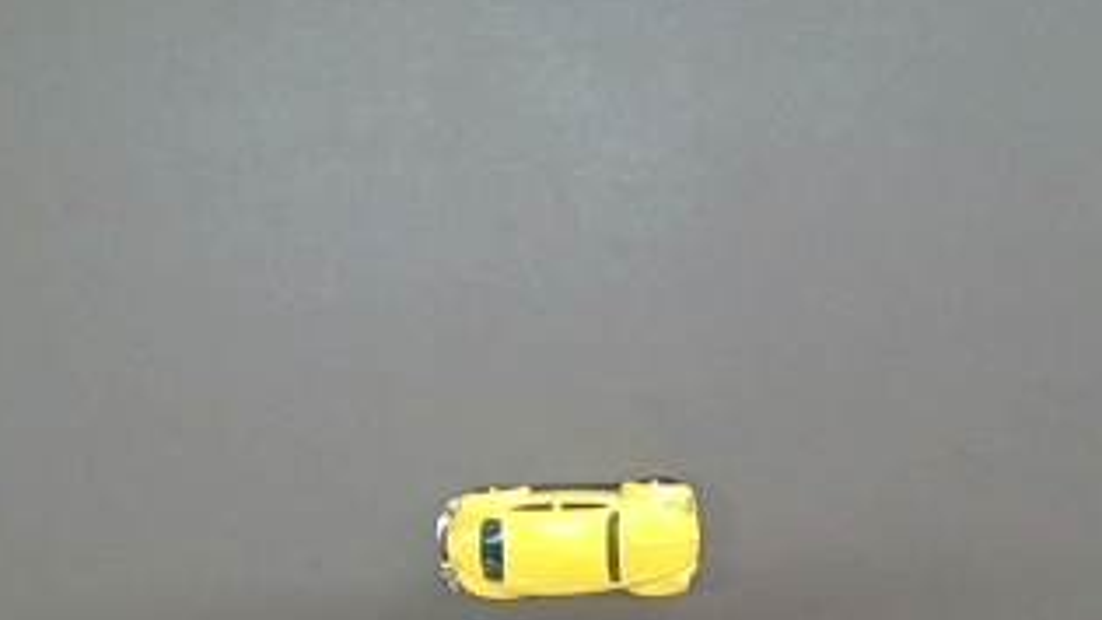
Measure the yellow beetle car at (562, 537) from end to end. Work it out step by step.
True size ≈ 10.9 cm
Endpoints: (439, 537), (701, 537)
Apparent size = 701 - 439 = 262 px
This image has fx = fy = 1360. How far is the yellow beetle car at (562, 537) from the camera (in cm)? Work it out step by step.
Distance from the camera = focal length × true size / apparent size = 1360 × 10.9 / 262 = 56.6 cm
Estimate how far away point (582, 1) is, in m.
0.556
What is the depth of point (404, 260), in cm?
57.2
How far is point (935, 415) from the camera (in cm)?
57.9
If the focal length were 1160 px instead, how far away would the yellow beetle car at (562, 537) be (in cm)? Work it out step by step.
Distance from the camera = focal length × true size / apparent size = 1160 × 10.9 / 262 = 48.3 cm
